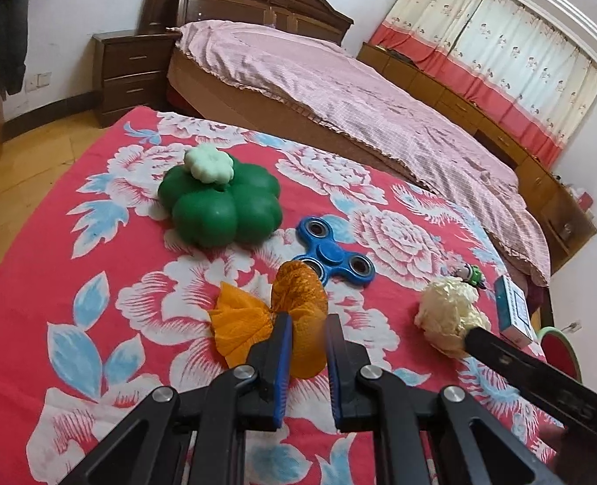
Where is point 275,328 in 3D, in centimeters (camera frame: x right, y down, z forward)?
(-0.9, 3.3, 9.9)

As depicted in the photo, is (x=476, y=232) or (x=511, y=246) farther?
(x=511, y=246)

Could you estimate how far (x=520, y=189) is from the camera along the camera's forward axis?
2.032 meters

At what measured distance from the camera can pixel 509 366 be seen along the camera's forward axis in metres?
0.101

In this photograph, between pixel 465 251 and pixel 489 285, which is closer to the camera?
pixel 489 285

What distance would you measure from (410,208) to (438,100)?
113.74 inches

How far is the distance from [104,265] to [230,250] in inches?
3.46

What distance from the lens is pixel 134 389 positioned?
10.1cm

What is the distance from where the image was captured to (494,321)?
0.757 ft

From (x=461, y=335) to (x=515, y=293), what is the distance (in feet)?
0.590

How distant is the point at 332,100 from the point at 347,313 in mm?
819

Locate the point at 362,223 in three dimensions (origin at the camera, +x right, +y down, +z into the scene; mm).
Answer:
(62, -19, 257)

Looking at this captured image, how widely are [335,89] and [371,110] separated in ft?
0.552

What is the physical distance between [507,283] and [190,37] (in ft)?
5.173

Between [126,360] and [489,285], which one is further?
[489,285]

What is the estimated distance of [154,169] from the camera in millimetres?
209

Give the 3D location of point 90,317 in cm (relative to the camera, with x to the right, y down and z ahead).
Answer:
(-11.8, 4.1, 11.4)

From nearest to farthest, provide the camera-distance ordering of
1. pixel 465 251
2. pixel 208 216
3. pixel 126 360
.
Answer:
pixel 126 360, pixel 208 216, pixel 465 251

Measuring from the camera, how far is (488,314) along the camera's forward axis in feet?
0.773

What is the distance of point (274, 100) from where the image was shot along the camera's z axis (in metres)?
0.817

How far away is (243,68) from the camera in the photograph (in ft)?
2.941

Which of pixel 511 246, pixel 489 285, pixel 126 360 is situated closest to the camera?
pixel 126 360

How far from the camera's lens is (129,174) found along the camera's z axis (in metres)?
0.195
